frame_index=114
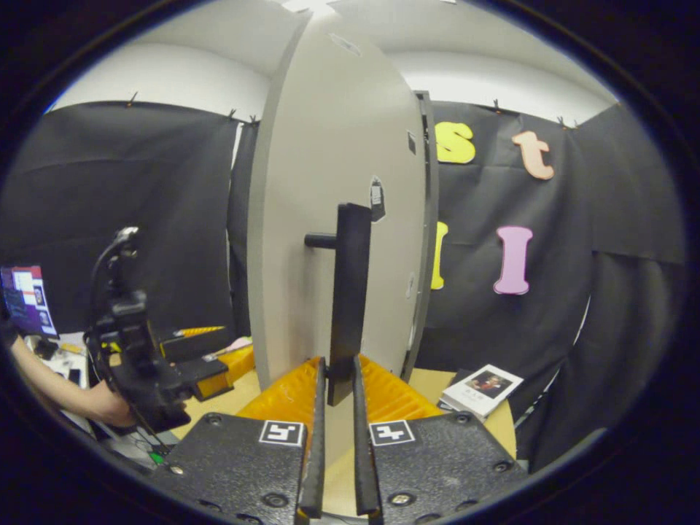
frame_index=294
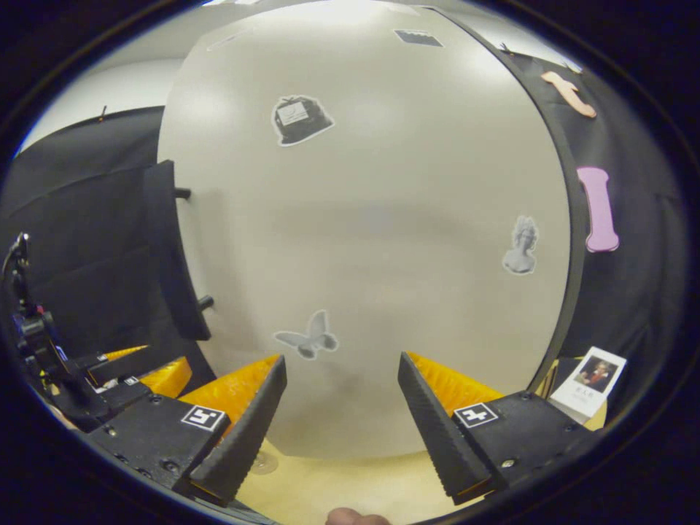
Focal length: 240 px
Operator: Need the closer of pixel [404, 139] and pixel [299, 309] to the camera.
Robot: Pixel [404, 139]
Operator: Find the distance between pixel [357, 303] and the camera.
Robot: 19.6cm
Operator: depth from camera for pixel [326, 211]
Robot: 17.9cm
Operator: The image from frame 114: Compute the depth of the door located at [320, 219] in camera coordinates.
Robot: 14.4cm
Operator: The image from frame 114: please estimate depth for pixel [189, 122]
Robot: 62.4cm
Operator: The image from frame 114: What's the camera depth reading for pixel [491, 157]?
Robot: 73.9cm
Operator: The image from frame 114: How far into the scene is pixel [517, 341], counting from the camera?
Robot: 75.5cm
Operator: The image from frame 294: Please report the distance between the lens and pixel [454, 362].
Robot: 19.9cm
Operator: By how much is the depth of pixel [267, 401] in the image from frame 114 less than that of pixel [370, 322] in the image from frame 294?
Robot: 11.6cm
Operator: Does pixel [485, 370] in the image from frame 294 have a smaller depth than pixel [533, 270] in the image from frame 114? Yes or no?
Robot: Yes
